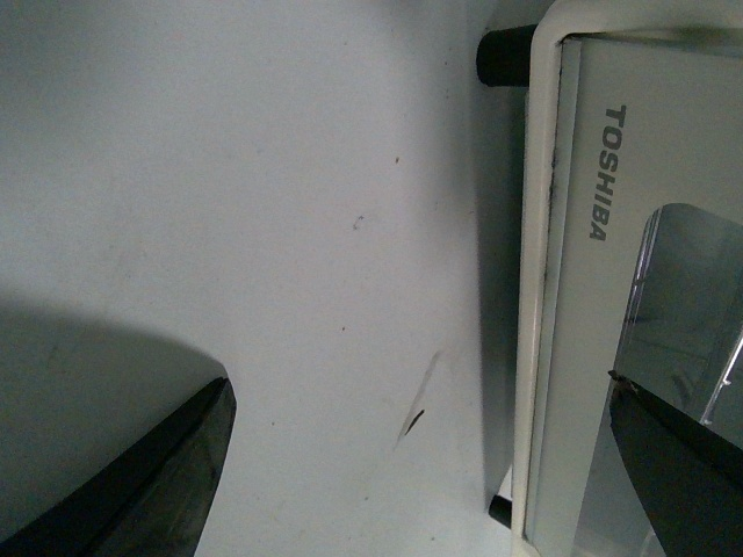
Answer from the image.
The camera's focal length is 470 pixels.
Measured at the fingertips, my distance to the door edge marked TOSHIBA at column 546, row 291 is 0.088 m.
